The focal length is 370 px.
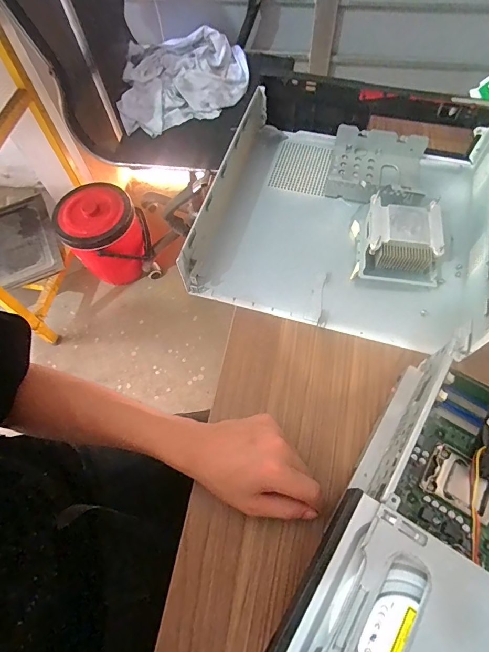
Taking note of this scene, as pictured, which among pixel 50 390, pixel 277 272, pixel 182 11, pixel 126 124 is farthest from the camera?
pixel 182 11

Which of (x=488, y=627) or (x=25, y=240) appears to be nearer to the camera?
(x=488, y=627)

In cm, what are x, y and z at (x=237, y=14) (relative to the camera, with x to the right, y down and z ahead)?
(-2.0, -87.6, 103.0)

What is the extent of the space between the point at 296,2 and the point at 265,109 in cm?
73.4

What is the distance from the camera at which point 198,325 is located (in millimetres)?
1217

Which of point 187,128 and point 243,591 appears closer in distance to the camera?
point 243,591

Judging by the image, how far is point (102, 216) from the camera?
3.534 feet

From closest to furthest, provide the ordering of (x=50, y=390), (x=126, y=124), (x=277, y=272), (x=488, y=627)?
(x=488, y=627) → (x=50, y=390) → (x=277, y=272) → (x=126, y=124)

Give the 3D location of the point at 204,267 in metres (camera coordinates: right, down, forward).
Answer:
(-0.051, -0.074, 0.468)

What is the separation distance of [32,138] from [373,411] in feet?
4.366

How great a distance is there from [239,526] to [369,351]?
230mm

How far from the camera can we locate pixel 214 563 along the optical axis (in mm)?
335

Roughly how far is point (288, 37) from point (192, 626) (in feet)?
4.452

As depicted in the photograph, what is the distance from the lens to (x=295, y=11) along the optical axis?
1028 mm

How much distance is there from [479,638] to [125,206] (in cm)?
116.2

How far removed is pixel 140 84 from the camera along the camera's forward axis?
3.134 ft

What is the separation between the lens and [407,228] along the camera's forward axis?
42.7 centimetres

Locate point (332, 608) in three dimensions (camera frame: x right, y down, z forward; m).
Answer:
(0.061, 0.196, 0.254)

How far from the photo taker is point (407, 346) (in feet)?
1.377

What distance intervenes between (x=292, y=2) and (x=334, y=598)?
1323mm

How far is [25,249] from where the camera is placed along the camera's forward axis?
117.5cm

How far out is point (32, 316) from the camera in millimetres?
1067
